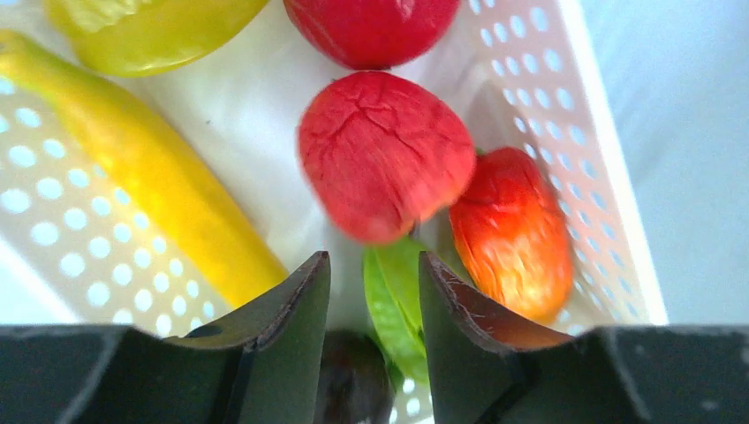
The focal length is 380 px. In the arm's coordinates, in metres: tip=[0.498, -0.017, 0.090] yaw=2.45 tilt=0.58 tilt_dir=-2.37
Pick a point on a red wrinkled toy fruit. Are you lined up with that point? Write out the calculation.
Red wrinkled toy fruit: at (386, 145)
Spot straight below the gripper: (365, 208)
Error right in the picture ≈ 0.004 m
Error up in the picture ≈ 0.046 m
Picture right, in the arm's axes = (cos(yaw), sin(yaw)) = (cos(2.45), sin(2.45)) = (-0.770, 0.638)
Picture up, in the arm's axes = (-sin(yaw), cos(yaw)) = (-0.638, -0.770)
Move = error right * picture right + error up * picture up = 0.004 * (-0.770, 0.638) + 0.046 * (-0.638, -0.770) = (-0.032, -0.033) m
Target = tip + move = (0.498, -0.017) + (-0.032, -0.033) = (0.466, -0.050) m
Distance to move = sqrt((-0.032)^2 + (-0.033)^2) = 0.046 m
Lined up (within 0.02 m)? 0.046 >= 0.02, so no
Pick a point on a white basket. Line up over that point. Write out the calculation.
White basket: at (510, 71)
Spot straight below the gripper: (365, 208)
Error right in the picture ≈ 0.064 m
Error up in the picture ≈ 0.073 m
Picture right, in the arm's axes = (cos(yaw), sin(yaw)) = (cos(2.45), sin(2.45)) = (-0.770, 0.638)
Picture up, in the arm's axes = (-sin(yaw), cos(yaw)) = (-0.638, -0.770)
Move = error right * picture right + error up * picture up = 0.064 * (-0.770, 0.638) + 0.073 * (-0.638, -0.770) = (-0.096, -0.015) m
Target = tip + move = (0.498, -0.017) + (-0.096, -0.015) = (0.402, -0.032) m
Distance to move = sqrt((-0.096)^2 + (-0.015)^2) = 0.097 m
Lined up before moving (within 0.02 m)? 0.097 >= 0.02, so no
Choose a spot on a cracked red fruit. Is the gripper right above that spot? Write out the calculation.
Cracked red fruit: at (370, 33)
Spot straight below the gripper: (365, 208)
Error right in the picture ≈ 0.001 m
Error up in the picture ≈ 0.084 m
Picture right, in the arm's axes = (cos(yaw), sin(yaw)) = (cos(2.45), sin(2.45)) = (-0.770, 0.638)
Picture up, in the arm's axes = (-sin(yaw), cos(yaw)) = (-0.638, -0.770)
Move = error right * picture right + error up * picture up = 0.001 * (-0.770, 0.638) + 0.084 * (-0.638, -0.770) = (-0.054, -0.064) m
Target = tip + move = (0.498, -0.017) + (-0.054, -0.064) = (0.444, -0.081) m
Distance to move = sqrt((-0.054)^2 + (-0.064)^2) = 0.084 m
Lined up (within 0.02 m)? 0.084 >= 0.02, so no
